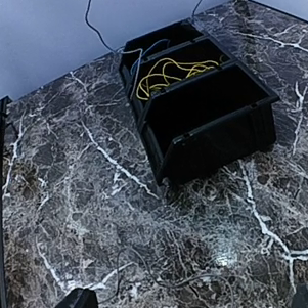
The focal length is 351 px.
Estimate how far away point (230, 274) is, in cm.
34.1
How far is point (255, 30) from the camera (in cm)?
75.9
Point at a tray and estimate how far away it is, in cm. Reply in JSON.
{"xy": [203, 102], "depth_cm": 52.1}
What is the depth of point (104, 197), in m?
0.476
